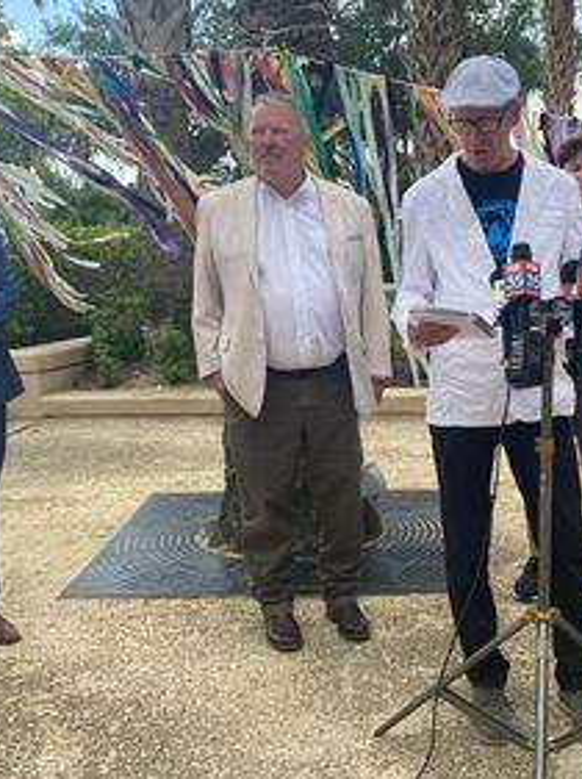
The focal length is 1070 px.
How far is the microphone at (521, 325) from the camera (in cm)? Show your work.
Opposite edges: (517, 243), (525, 388)
Actual size across the view ≈ 35.5 cm
Size in pixels = √((525 - 517)² + (388 - 243)²) = 145 px
Depth = focal length · actual size / size in pixels = 1070 · 35.5 / 145 = 262.0 cm
